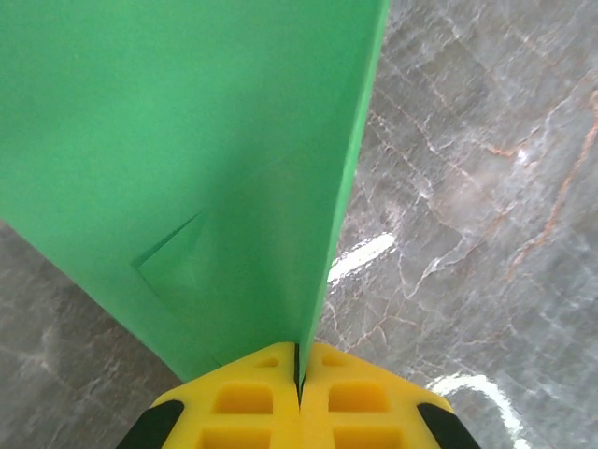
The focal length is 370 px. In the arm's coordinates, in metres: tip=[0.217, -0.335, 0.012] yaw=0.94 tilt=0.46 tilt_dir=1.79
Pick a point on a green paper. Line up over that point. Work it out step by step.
Green paper: at (181, 135)
Where the gripper would land: (299, 361)
Offset right in the image ≈ -0.026 m
Offset up in the image ≈ 0.056 m
Image right, in the arm's axes = (cos(yaw), sin(yaw)) = (cos(0.94), sin(0.94)) = (0.590, 0.808)
Image up, in the arm's axes = (-sin(yaw), cos(yaw)) = (-0.808, 0.590)
Move = offset right × image right + offset up × image up = -0.026 × (0.590, 0.808) + 0.056 × (-0.808, 0.590) = (-0.061, 0.012) m
Target = tip + move = (0.217, -0.335) + (-0.061, 0.012) = (0.156, -0.323) m
Length of the move = √((-0.061)² + 0.012²) = 0.062 m
Already lined up (within 0.02 m)? 0.062 ≥ 0.02, so no
